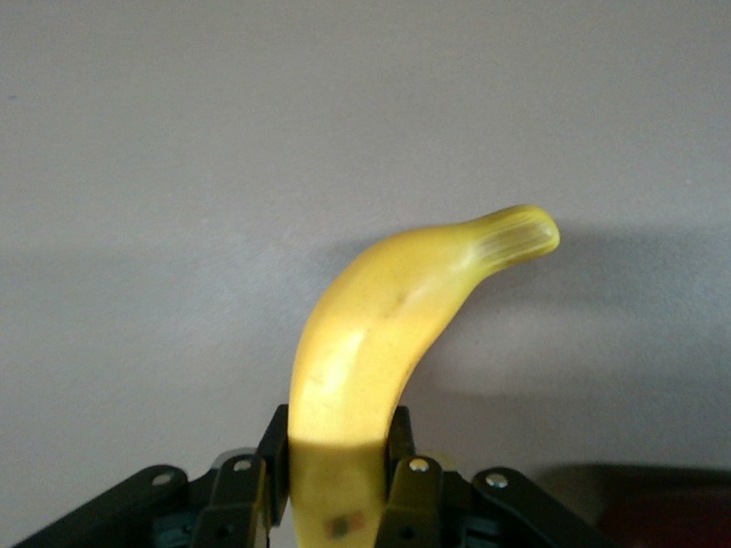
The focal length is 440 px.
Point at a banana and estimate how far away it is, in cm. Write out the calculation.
Location: (371, 325)
Edge pixels: (293, 508), (469, 222)
Size in pixels = sqrt((469 - 293)**2 + (508 - 222)**2) = 336 px
True size ~ 10.3 cm
Distance = focal length * true size / size in pixels = 440 * 10.3 / 336 = 13.5 cm
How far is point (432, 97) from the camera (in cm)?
18.5
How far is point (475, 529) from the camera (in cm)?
10.6
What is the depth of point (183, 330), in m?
0.202
